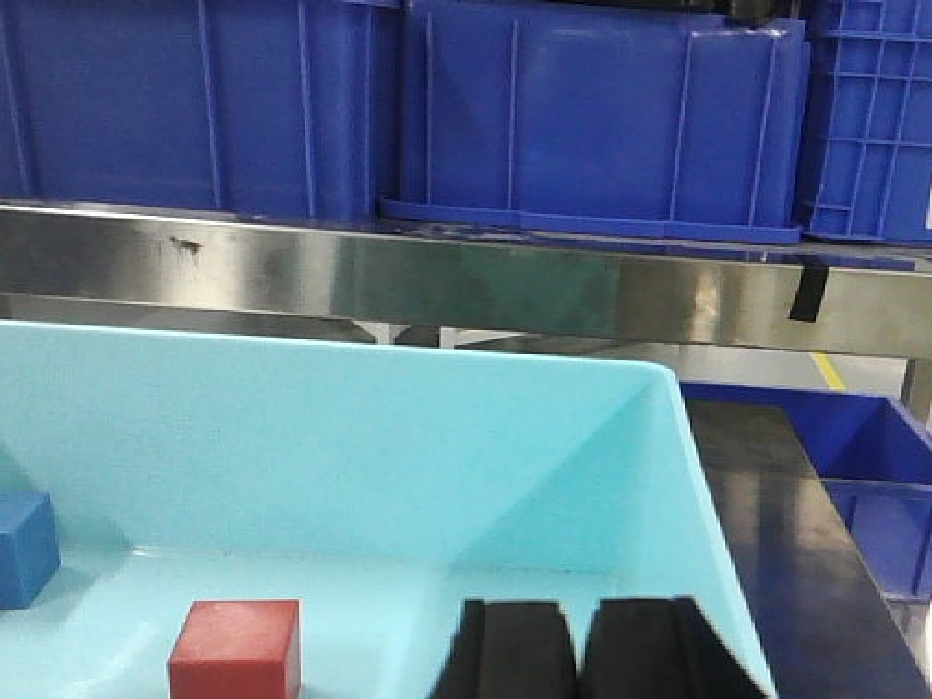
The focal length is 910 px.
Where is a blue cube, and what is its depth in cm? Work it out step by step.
Pixel: (15, 548)
Endpoints: (23, 491), (23, 609)
Apparent size = 609 - 491 = 118 px
True size ≈ 4.7 cm
Depth = focal length * true size / apparent size = 910 * 4.7 / 118 = 36.2 cm
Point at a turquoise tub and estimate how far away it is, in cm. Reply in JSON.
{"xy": [412, 462], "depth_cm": 38.8}
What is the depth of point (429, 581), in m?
0.389
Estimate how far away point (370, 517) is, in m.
0.396
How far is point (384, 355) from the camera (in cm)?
37.4
